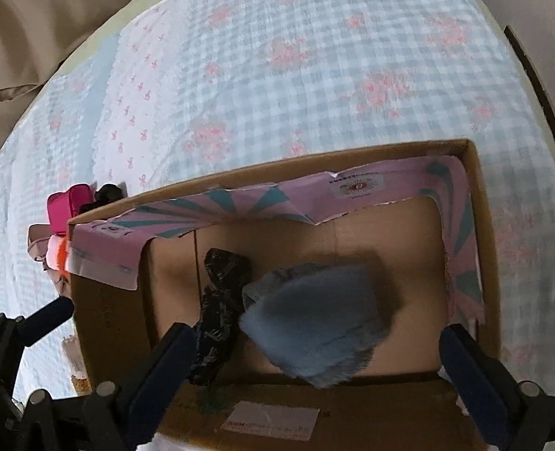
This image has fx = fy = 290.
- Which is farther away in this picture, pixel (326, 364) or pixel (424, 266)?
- pixel (424, 266)
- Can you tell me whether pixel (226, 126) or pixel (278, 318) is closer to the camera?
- pixel (278, 318)
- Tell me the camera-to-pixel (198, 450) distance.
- 14.4cm
